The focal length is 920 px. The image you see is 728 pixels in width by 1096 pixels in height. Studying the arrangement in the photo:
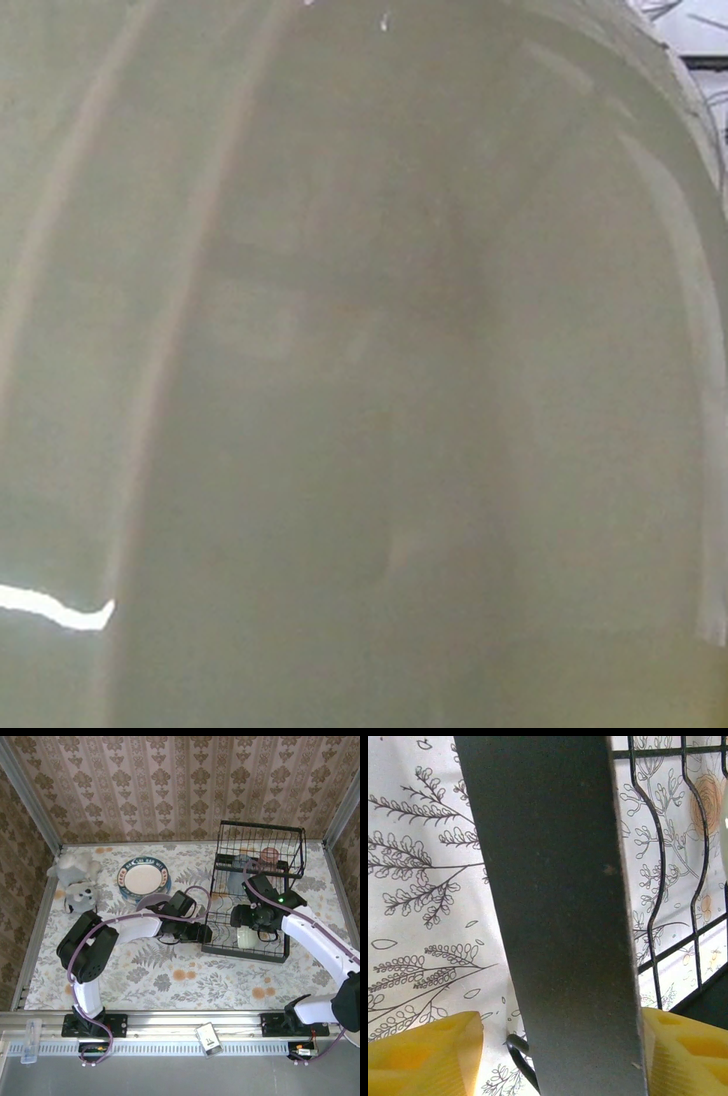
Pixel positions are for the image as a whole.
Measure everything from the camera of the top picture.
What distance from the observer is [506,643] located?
0.062m

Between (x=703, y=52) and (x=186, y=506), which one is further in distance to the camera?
(x=703, y=52)

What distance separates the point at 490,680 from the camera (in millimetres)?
61

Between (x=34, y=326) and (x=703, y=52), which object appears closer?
(x=34, y=326)

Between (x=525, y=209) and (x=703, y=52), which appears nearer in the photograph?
(x=525, y=209)

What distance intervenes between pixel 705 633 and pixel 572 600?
14 mm

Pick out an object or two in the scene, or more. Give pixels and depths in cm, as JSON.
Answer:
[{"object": "pale green bowl", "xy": [258, 408], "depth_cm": 5.8}]

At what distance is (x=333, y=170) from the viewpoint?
0.063m

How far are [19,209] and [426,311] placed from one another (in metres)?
0.029

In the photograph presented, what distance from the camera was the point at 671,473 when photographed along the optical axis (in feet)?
0.232

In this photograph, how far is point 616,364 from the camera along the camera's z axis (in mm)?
70

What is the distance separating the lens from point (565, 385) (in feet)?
0.220

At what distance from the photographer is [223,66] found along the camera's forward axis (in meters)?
0.064

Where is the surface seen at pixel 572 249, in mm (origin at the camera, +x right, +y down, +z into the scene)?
(15, -8, 70)

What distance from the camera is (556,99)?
7.3 centimetres

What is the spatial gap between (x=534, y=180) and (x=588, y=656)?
0.034 m

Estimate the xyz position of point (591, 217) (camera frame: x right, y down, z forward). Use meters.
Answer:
(0.017, -0.011, 0.071)
